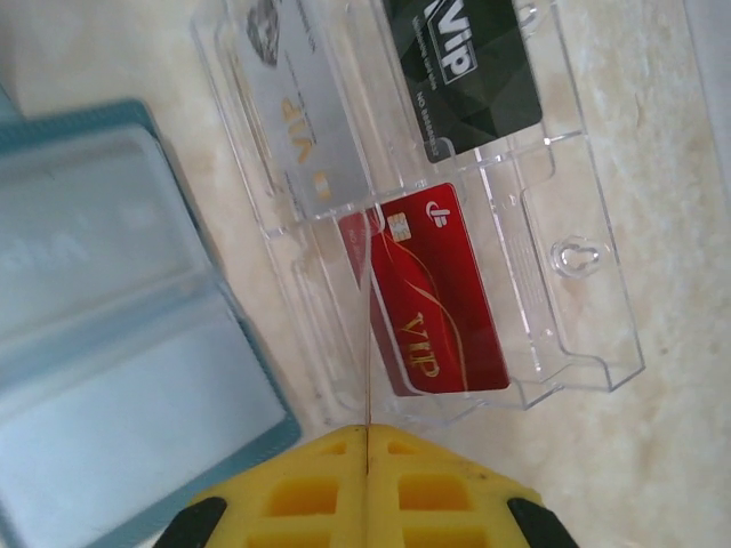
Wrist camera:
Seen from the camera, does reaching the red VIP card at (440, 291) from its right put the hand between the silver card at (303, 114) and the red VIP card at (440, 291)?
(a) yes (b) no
(b) no
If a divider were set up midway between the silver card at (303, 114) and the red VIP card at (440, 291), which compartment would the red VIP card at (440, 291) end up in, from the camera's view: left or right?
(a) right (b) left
(a) right
